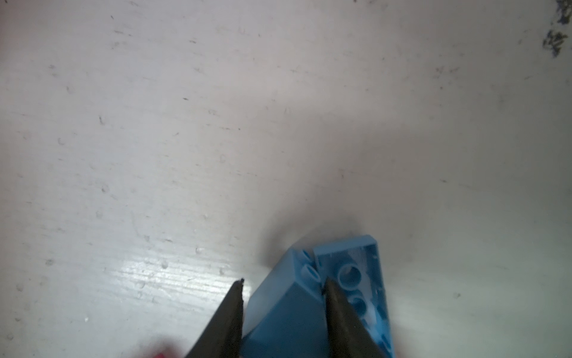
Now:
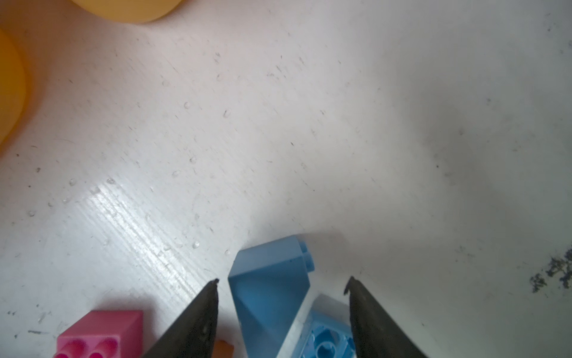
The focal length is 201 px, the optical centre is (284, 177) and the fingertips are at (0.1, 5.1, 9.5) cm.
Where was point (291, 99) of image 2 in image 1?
[153, 53]
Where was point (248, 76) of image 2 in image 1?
[95, 65]
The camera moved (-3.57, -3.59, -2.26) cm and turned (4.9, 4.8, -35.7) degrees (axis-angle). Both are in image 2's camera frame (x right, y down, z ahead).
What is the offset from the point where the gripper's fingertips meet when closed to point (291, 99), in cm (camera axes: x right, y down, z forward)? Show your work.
Match in image 1: (153, 53)
Lens distortion: small
With the camera's turn undone = (153, 53) rotated by (-4.9, -4.8, 35.7) degrees = (230, 15)
Shift in y = 15 - 99 = -84 px
Pixels from centre = 15 - 177 = -162 px
Depth = (focal length × move down - pixels from centre × move ahead) / shift = (201 × (-3.59) - (-162) × (-2.26)) / (-84) = (-721.59 - 366.12) / (-84) = -1087.71 / (-84) = 12.9 cm
Right of the camera ≈ 0.5 cm
Down from the camera ≈ -4.7 cm
From the fingertips = (right, down, depth) - fingertips = (0.5, -4.7, 12.9) - (0.1, 5.1, 9.5) = (0.4, -9.8, 3.4) cm
Between the fingers? no
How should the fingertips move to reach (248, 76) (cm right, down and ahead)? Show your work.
Match in image 1: (95, 65)
Lens distortion: small
With the camera's turn undone = (95, 65) rotated by (-4.9, -4.8, 35.7) degrees = (175, -13)
Shift in y = -13 - 76 = -89 px
Pixels from centre = -13 - 177 = -190 px
Depth = (focal length × move down - pixels from centre × move ahead) / shift = (201 × (-3.59) - (-190) × (-2.26)) / (-89) = (-721.59 - 429.4) / (-89) = -1150.99 / (-89) = 12.9 cm
Right of the camera ≈ -2.3 cm
Down from the camera ≈ -6.0 cm
From the fingertips = (right, down, depth) - fingertips = (-2.3, -6.0, 12.9) - (0.1, 5.1, 9.5) = (-2.4, -11.1, 3.4) cm
Between the fingers? no
